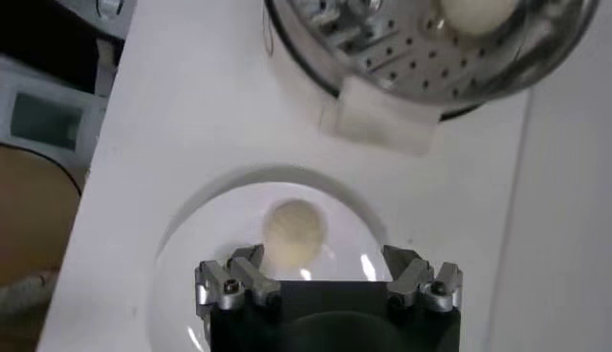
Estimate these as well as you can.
Input: what depth is the point at column 546, row 113 at
In centimeters, please. Format: JSON
Output: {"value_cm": 49.3}
Input: what depth is the point at column 96, row 327 at
In centimeters, please. Format: JSON
Output: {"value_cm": 39.3}
Input: what depth is the point at column 81, row 55 at
In centimeters, please. Format: JSON
Output: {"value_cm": 83.1}
Input: what depth is the point at column 120, row 190 at
In centimeters, please. Format: JSON
Output: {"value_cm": 40.6}
Input: what depth is the point at column 218, row 40 at
In centimeters, please. Format: JSON
Output: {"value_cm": 43.4}
Input: what depth is the point at column 404, row 223 at
In centimeters, please. Format: JSON
Output: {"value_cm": 45.9}
